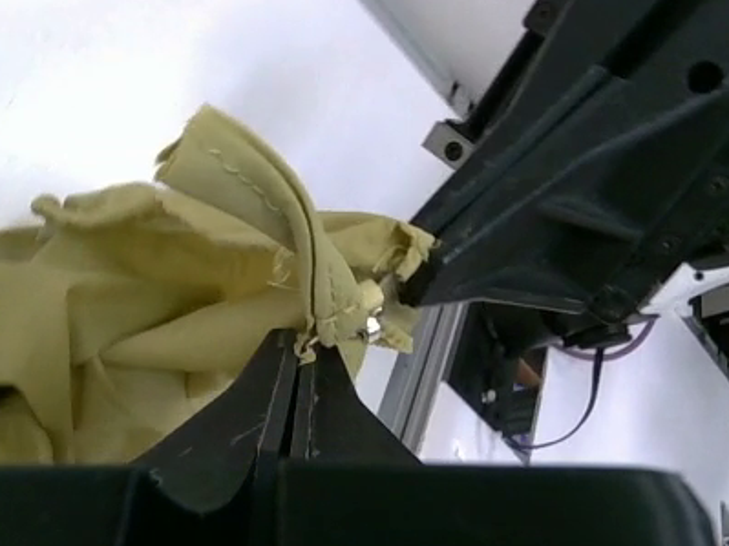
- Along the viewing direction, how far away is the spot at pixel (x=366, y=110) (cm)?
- 63.6 cm
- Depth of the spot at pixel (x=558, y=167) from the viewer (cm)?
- 14.5 cm
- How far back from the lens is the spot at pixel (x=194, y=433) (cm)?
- 9.1 cm
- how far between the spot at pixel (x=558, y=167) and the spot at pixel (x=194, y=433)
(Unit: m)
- 0.091 m
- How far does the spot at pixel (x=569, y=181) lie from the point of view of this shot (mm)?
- 152 mm
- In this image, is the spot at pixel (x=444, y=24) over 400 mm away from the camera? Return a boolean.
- True
